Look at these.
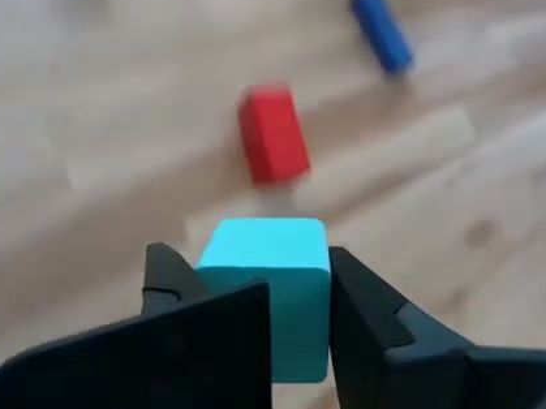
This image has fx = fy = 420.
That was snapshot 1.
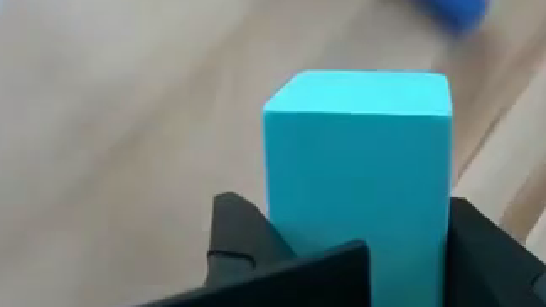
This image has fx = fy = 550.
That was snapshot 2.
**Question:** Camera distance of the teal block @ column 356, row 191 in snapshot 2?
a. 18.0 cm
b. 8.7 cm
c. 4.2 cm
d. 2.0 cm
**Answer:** b. 8.7 cm

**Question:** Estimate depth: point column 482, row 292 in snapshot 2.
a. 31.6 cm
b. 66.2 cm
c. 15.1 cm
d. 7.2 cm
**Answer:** d. 7.2 cm

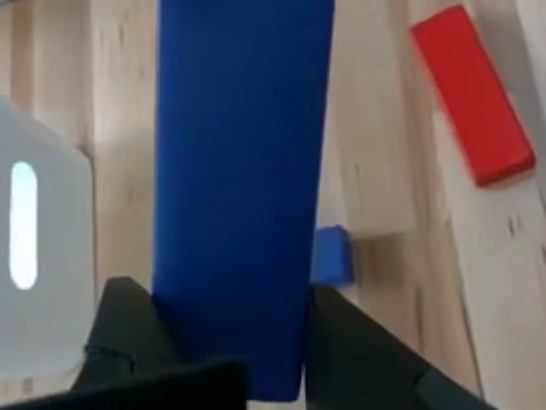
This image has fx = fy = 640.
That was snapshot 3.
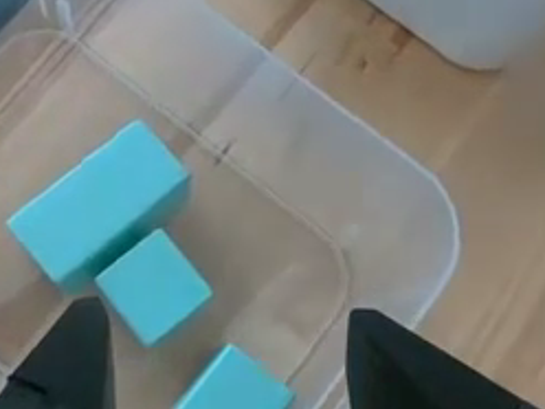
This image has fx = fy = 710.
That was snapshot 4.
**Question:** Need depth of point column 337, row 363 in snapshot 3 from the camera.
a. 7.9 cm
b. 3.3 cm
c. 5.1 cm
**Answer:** a. 7.9 cm

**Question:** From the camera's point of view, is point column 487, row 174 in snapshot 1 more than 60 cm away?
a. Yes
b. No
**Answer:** b. No

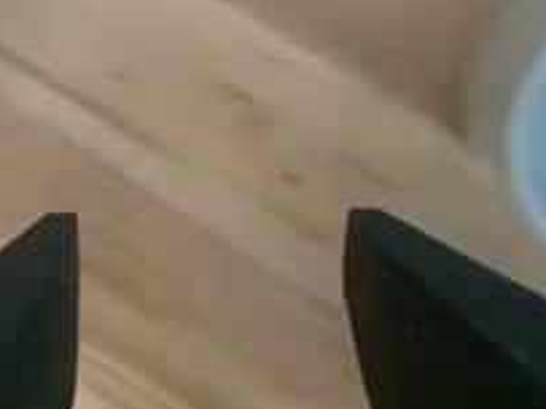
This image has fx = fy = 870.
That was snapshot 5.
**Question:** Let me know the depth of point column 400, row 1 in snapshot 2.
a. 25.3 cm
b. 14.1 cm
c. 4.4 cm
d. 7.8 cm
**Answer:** a. 25.3 cm

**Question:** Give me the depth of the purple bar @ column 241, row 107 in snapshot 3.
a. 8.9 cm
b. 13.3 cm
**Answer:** a. 8.9 cm

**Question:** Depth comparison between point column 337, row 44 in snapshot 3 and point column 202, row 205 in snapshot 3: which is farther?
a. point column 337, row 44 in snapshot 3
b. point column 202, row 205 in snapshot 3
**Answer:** a. point column 337, row 44 in snapshot 3

